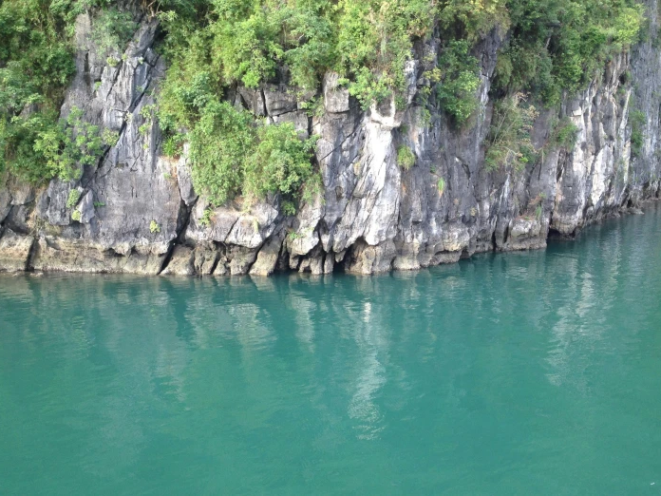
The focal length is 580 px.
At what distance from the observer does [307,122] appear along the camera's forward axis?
21.0 metres

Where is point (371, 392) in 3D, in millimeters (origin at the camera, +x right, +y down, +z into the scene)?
(918, 3219, 12790)

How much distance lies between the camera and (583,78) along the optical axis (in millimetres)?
28432

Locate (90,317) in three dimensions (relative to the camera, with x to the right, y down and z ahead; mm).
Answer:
(-7226, 2104, 17338)

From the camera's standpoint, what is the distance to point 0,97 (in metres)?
19.2

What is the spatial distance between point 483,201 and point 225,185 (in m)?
11.5

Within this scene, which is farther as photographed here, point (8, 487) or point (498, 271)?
point (498, 271)

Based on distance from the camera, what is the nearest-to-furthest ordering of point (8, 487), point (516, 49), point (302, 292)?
point (8, 487) < point (302, 292) < point (516, 49)

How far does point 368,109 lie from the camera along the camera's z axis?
20626mm

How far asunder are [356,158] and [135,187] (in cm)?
826

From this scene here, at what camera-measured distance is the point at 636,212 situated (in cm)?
4280

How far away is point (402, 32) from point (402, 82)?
1617mm

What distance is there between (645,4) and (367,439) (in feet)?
125

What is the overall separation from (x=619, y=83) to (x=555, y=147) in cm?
951

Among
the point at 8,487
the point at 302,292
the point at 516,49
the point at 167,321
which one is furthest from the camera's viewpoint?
the point at 516,49

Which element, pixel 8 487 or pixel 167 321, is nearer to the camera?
pixel 8 487

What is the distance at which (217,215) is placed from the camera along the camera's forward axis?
69.9ft

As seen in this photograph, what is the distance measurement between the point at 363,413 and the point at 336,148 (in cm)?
1144

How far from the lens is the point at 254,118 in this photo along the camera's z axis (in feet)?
69.6

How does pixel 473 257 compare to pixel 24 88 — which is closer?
pixel 24 88

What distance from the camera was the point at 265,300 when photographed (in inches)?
771

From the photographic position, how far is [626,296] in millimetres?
19711

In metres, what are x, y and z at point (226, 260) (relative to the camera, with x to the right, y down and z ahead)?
(-4.05, 0.50, 22.43)
